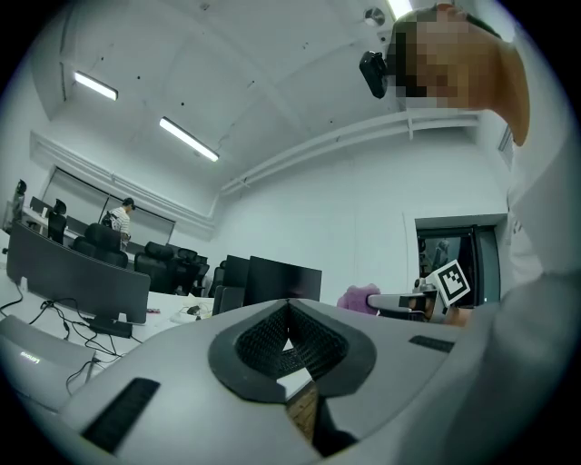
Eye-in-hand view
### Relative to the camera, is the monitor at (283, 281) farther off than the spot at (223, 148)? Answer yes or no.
no

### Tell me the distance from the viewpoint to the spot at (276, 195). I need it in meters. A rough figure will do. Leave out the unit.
2.5

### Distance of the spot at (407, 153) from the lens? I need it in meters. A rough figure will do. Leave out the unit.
1.3

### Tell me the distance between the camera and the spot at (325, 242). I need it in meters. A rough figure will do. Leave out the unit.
1.6

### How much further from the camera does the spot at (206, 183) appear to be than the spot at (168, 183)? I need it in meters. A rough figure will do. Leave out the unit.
0.8

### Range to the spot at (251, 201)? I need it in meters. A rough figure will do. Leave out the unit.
3.0

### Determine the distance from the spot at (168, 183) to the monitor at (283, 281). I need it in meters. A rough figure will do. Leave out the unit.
3.7

